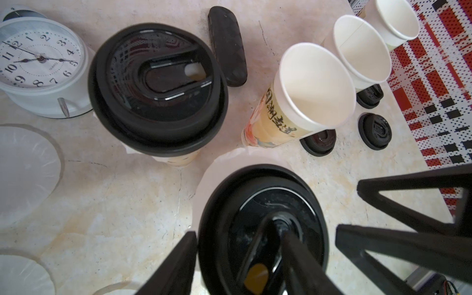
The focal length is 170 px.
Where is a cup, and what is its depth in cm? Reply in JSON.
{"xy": [353, 40], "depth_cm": 22.5}
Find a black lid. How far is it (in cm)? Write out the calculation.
Location: (374, 127)
Opposite edges: (365, 114), (384, 147)
Size in pixels = √((384 - 365)² + (147 - 114)²) = 38 px
Real size ≈ 8.7 cm
Depth = focal length × real size / size in pixels = 170 × 8.7 / 38 = 38.9 cm
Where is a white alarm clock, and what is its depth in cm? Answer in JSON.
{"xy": [45, 54], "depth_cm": 21.4}
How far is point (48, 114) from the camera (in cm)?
22.5
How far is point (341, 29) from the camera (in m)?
0.21
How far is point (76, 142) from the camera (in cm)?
23.6
